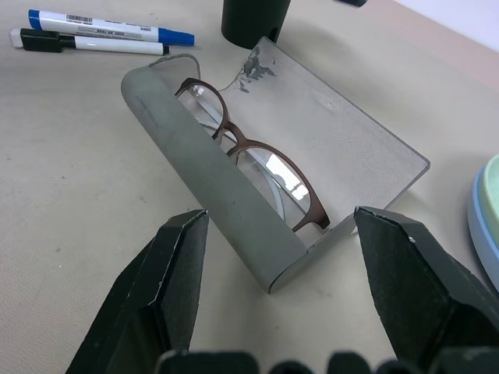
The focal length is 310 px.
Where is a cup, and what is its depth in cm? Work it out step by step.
Pixel: (253, 17)
Opposite edges: (221, 24), (282, 24)
Apparent span = 282 - 221 = 61 px
True span ≈ 5.9 cm
Distance from the camera = focal length * true span / apparent span = 310 * 5.9 / 61 = 30.0 cm
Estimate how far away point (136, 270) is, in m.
0.07
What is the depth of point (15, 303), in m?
0.11
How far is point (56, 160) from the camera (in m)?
0.16
